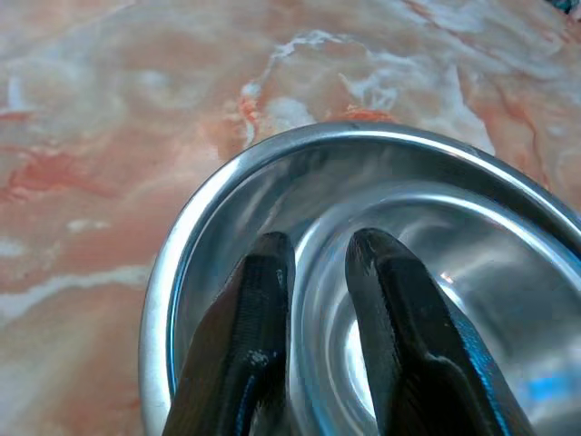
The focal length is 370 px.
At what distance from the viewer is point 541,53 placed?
350mm

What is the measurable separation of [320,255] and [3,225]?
0.142m

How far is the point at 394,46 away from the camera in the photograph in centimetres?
30.7

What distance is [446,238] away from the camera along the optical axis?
158mm

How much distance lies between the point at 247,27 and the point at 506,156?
0.703ft

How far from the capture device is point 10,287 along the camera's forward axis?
0.485 feet

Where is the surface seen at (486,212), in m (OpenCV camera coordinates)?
(0.081, -0.002, 0.153)

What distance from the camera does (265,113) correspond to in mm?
232

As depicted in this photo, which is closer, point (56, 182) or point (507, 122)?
point (56, 182)

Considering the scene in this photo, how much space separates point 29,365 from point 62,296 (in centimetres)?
2.7

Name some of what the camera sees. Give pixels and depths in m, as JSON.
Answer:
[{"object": "bowl", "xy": [453, 273], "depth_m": 0.161}]

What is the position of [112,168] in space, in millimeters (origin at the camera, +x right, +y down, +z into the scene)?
(-93, -25, 189)

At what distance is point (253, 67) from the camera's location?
25.8 centimetres

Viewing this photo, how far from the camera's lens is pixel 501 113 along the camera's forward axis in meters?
0.277

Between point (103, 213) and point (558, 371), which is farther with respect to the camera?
point (103, 213)

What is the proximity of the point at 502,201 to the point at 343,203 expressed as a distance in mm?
80

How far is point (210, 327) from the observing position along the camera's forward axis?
64 millimetres

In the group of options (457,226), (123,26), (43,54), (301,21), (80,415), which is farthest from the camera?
(301,21)
